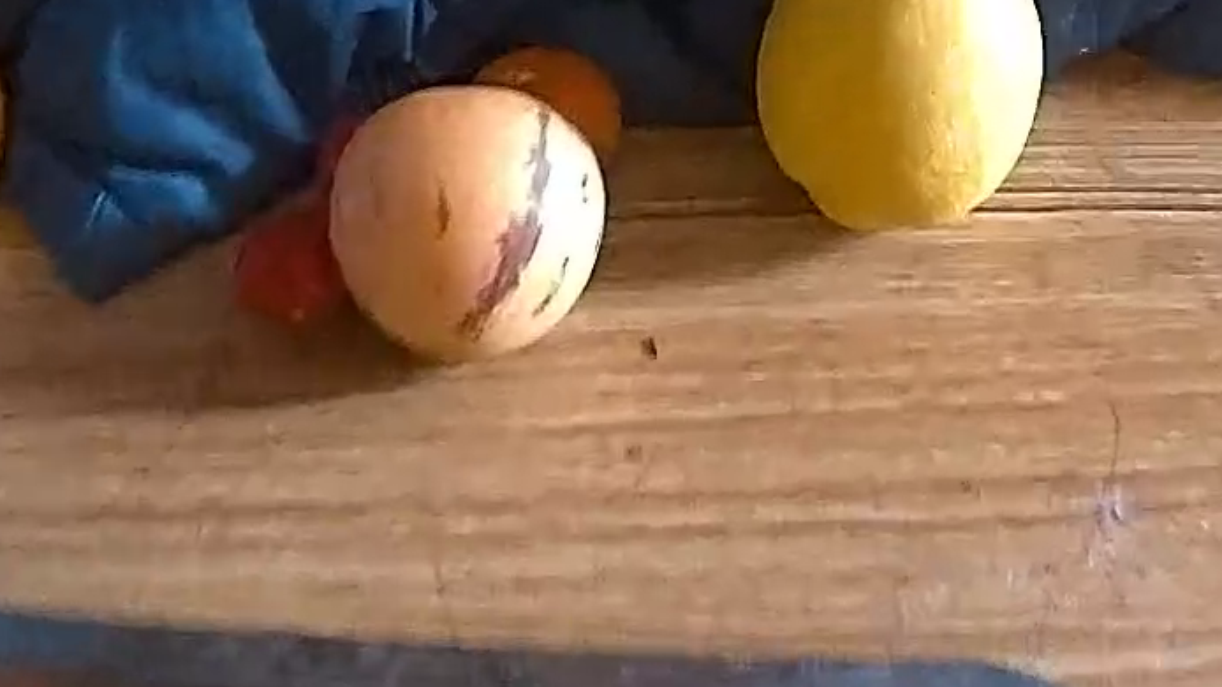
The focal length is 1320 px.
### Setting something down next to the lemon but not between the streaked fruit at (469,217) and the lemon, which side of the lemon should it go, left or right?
Right.

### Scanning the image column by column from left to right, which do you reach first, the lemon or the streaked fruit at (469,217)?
The streaked fruit.

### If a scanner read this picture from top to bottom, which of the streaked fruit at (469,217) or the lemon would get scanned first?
The lemon.

